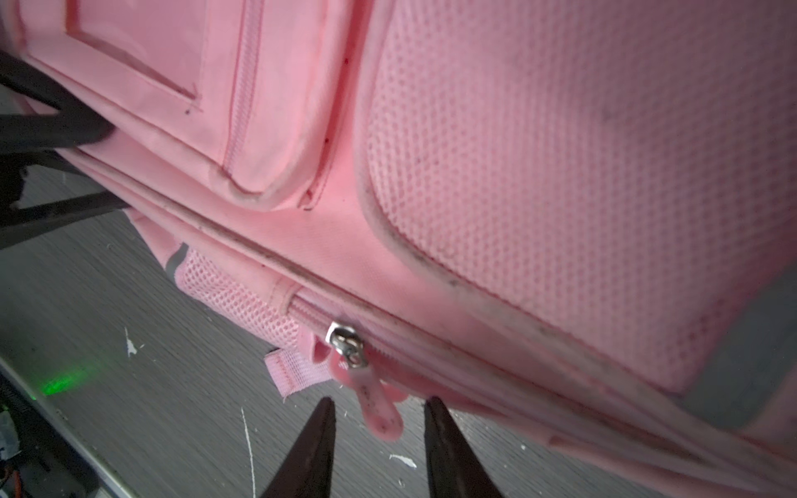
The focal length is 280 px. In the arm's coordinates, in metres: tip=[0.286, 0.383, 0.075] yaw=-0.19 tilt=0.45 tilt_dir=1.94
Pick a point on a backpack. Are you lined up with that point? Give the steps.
Backpack: pixel (480, 198)
Spot straight below the gripper: (403, 412)
Gap right in the image: about 0.021 m
Gap up in the image: about 0.065 m
Image right, in the arm's axes = (cos(yaw), sin(yaw)) = (cos(-0.19), sin(-0.19)) = (0.982, -0.189)
Image up, in the arm's axes = (-sin(yaw), cos(yaw)) = (0.189, 0.982)
Move = gap right * image right + gap up * image up = 0.021 * (0.982, -0.189) + 0.065 * (0.189, 0.982) = (0.033, 0.060) m
Goal = tip + move = (0.286, 0.383) + (0.033, 0.060) = (0.319, 0.443) m
Distance to move = sqrt(0.033^2 + 0.060^2) = 0.068 m
Lined up (within 0.02 m)? 0.068 >= 0.02, so no
